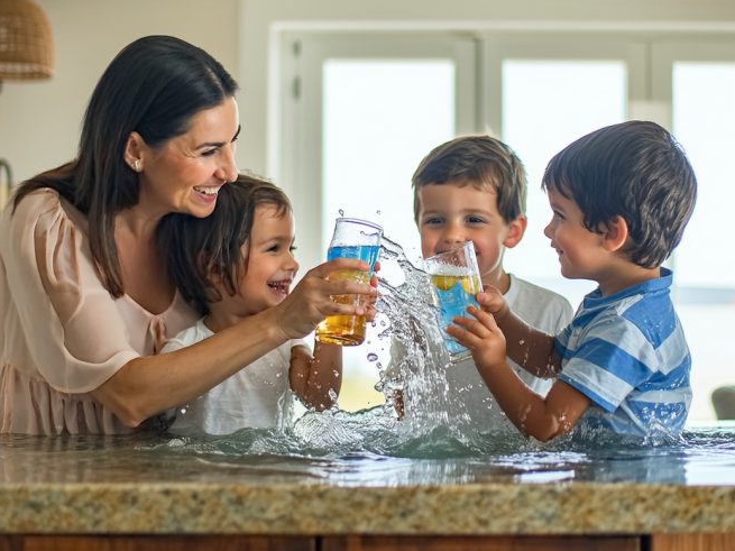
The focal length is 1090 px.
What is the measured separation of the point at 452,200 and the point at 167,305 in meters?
0.60

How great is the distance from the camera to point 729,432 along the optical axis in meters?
1.62

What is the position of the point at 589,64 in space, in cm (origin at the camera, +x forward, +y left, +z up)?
(485, -99, 94)

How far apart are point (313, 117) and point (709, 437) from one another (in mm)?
3528

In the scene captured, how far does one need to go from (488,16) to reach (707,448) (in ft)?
11.5

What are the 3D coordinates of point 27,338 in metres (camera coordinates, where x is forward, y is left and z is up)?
(1.66, 0.52, -0.10)

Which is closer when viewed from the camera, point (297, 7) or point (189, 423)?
point (189, 423)

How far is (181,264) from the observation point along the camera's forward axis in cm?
186

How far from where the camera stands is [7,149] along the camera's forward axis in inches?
184

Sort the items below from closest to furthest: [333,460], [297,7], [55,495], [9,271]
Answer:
[55,495] < [333,460] < [9,271] < [297,7]

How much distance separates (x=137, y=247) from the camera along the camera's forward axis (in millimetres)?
1841

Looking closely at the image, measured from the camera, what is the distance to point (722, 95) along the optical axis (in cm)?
490

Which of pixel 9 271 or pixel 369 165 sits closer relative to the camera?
pixel 9 271

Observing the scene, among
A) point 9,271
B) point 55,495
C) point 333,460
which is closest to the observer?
point 55,495

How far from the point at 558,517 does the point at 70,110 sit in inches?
160

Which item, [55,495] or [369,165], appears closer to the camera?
[55,495]

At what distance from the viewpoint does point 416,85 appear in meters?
4.85

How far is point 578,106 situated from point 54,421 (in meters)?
3.58

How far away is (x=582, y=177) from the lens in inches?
67.1

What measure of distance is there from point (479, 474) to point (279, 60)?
3.93 metres

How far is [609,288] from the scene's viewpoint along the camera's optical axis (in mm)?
1715

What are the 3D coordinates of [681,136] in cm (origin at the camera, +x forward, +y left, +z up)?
(487, -141, 63)

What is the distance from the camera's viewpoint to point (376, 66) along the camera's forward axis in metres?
4.85
